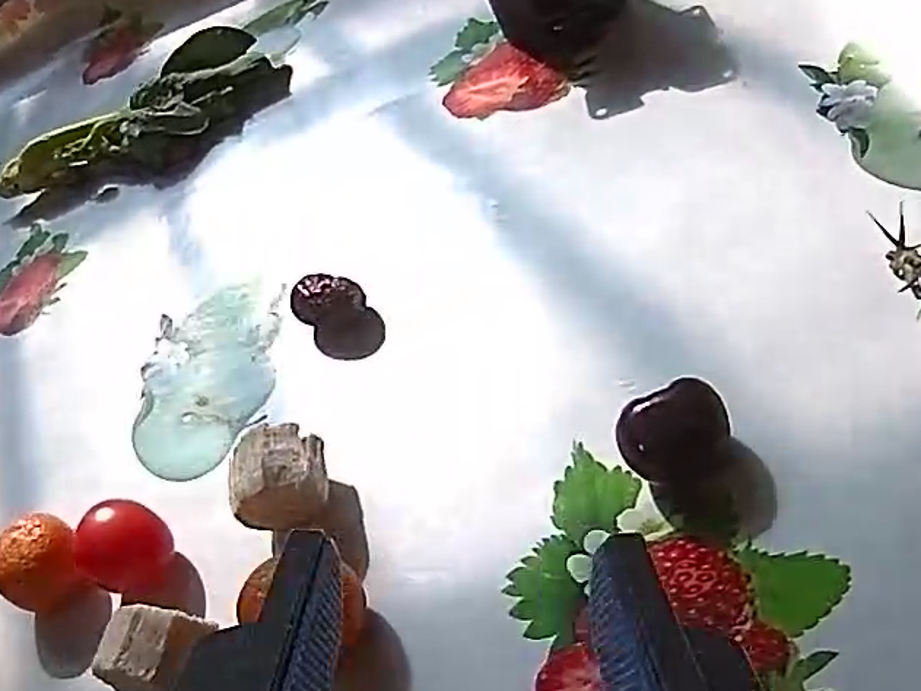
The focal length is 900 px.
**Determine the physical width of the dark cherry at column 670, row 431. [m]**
0.026 m

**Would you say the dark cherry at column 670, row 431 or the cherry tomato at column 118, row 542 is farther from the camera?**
The cherry tomato

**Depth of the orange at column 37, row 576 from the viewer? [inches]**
10.0 in

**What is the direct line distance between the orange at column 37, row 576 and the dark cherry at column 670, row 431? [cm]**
19.8 cm

